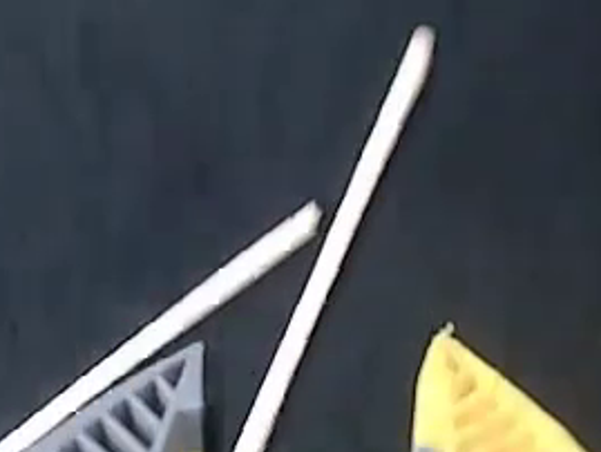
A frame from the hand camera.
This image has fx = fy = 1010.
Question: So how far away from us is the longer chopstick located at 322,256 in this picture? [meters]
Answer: 0.245

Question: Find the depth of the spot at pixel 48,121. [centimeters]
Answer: 26.8

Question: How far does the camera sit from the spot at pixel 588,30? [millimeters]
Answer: 228

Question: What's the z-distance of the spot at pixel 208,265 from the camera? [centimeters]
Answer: 25.4

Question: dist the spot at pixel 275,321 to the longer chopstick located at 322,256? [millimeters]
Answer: 20

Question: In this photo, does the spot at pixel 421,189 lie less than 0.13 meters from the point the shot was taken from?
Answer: no

